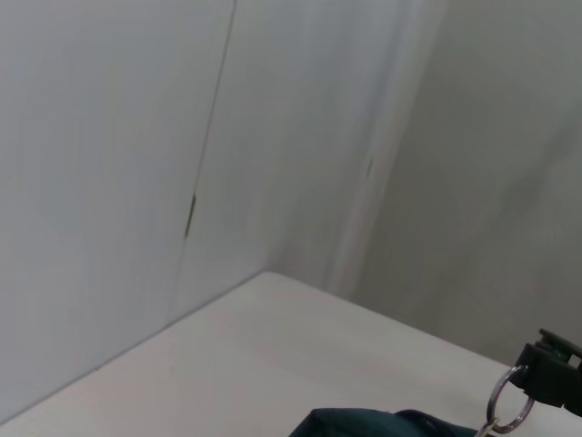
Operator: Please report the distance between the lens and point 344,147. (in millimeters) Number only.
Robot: 952
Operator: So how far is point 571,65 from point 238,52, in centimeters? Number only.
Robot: 108.6
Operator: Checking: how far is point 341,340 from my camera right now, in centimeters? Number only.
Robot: 69.6
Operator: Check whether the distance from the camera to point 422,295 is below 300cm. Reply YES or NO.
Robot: YES
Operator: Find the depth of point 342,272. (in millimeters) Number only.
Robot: 1338
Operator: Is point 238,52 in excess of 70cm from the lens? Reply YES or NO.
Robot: NO
